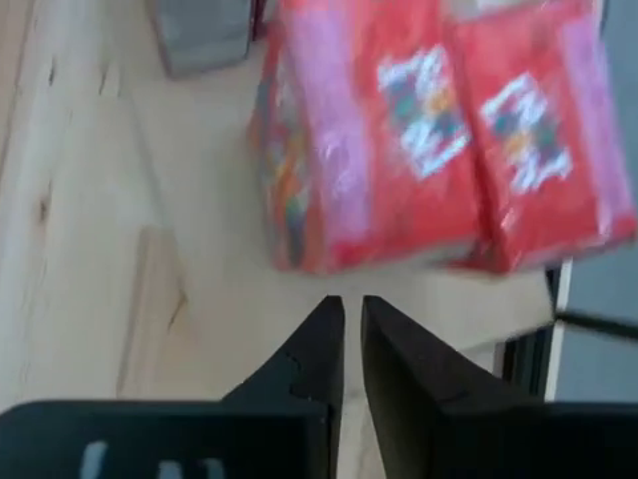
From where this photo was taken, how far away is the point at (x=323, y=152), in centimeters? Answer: 10.0 centimeters.
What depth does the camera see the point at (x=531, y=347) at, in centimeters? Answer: 28.4 centimeters.
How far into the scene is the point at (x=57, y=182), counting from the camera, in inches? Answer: 9.2 inches.
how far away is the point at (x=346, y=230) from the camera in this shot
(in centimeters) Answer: 10.1 centimeters.
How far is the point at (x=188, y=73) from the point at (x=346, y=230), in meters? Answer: 0.142 meters.
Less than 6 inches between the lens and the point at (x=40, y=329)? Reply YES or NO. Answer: NO.
